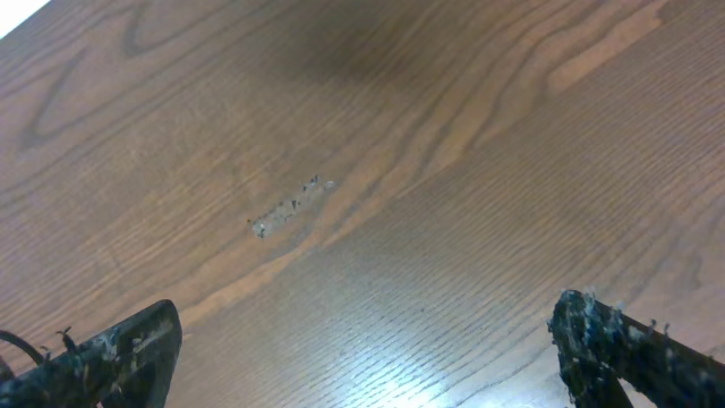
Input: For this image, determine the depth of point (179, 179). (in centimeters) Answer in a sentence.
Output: In this image, the depth of point (179, 179) is roughly 33.5 cm.
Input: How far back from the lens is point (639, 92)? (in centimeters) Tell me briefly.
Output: Judging by eye, point (639, 92) is 28.8 cm from the camera.
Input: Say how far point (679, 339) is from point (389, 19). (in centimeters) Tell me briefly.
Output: Point (679, 339) and point (389, 19) are 34.2 cm apart.
